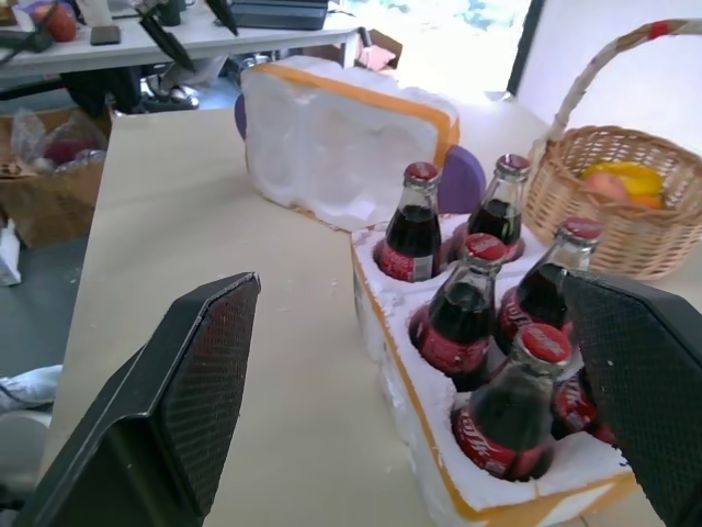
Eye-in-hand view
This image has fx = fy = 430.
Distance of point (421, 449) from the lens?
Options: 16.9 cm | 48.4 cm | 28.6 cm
28.6 cm
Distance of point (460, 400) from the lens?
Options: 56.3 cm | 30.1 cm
30.1 cm
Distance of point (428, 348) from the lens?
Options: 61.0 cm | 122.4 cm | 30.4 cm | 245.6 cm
30.4 cm
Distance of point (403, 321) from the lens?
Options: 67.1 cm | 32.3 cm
32.3 cm
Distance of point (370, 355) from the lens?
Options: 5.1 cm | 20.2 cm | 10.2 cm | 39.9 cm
39.9 cm
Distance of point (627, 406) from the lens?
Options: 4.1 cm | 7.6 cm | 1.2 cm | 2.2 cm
7.6 cm
